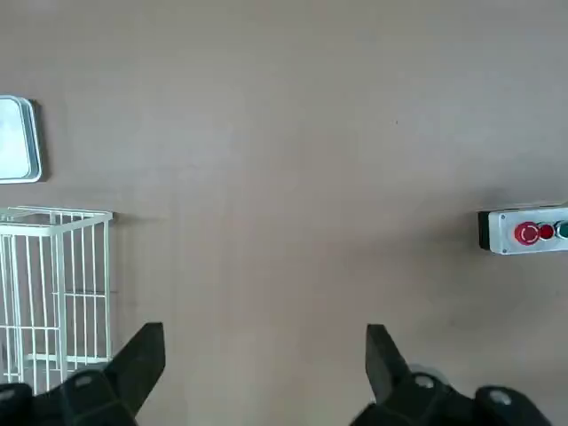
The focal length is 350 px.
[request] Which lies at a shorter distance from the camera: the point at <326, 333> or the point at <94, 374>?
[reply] The point at <94, 374>.
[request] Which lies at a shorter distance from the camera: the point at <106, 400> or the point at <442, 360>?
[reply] The point at <106, 400>.
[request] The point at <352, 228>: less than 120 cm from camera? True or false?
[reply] True.
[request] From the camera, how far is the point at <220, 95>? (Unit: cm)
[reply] 60.7 cm.
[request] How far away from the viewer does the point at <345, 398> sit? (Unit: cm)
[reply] 68.3 cm.
